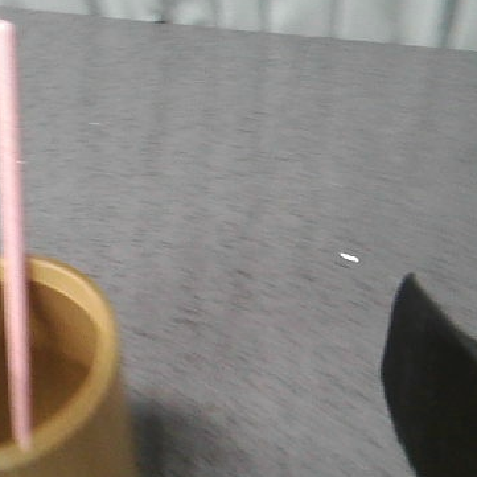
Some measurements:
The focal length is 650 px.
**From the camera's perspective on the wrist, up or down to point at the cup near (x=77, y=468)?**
down

